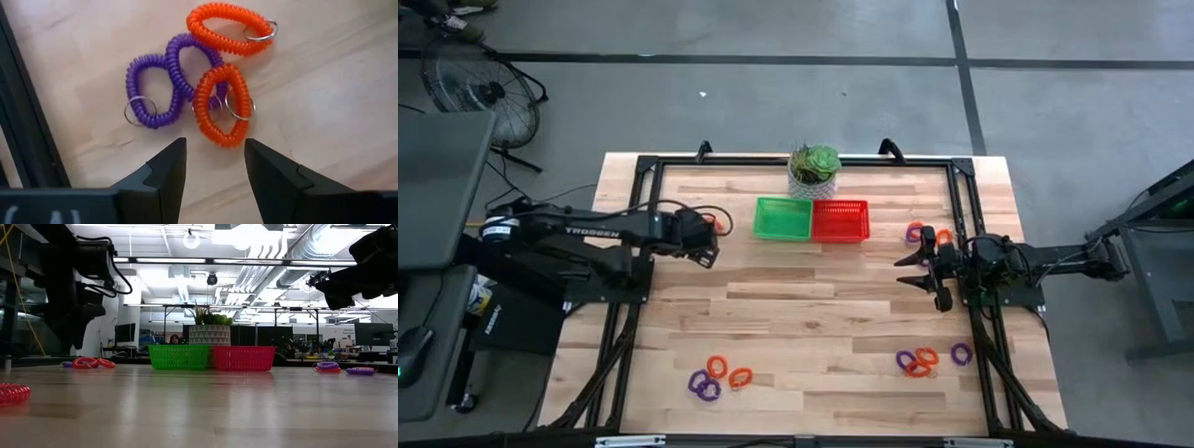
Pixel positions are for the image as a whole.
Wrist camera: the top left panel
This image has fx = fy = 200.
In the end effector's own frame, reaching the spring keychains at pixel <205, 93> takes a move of 0.01 metres to the left, 0.02 metres up and 0.04 metres forward.
